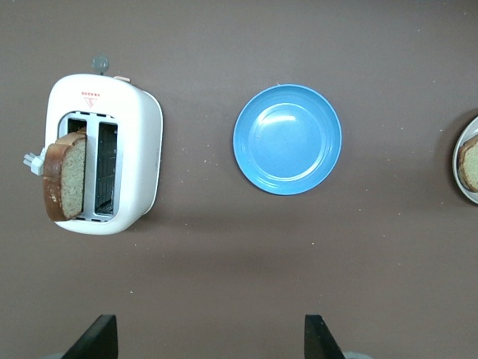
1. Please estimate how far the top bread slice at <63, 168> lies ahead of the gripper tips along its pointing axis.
about 215 mm
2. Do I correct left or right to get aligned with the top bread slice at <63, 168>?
left
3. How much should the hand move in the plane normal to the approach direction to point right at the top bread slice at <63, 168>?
188 mm left, then 82 mm up
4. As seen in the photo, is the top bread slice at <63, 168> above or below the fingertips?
above
